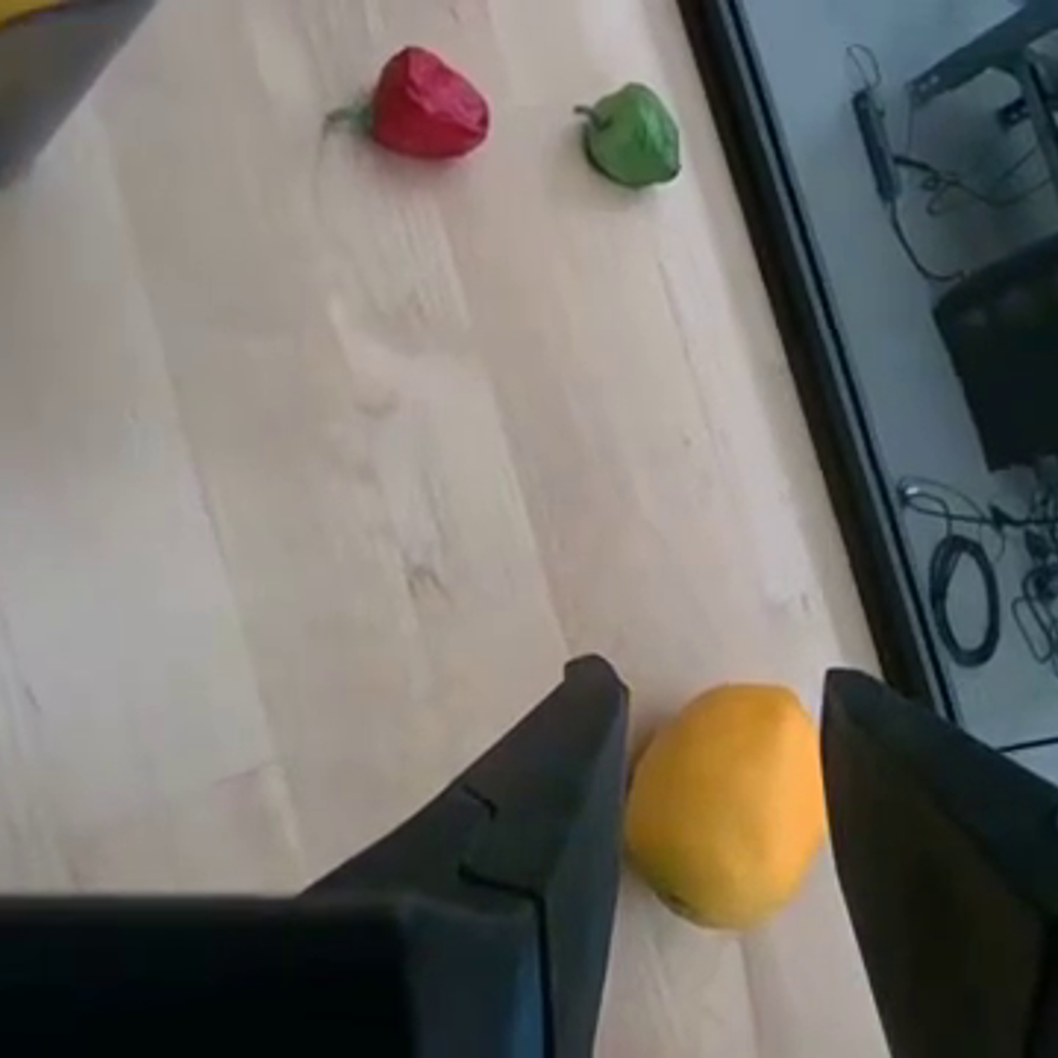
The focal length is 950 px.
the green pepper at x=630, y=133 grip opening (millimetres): 32
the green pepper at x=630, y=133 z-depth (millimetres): 339
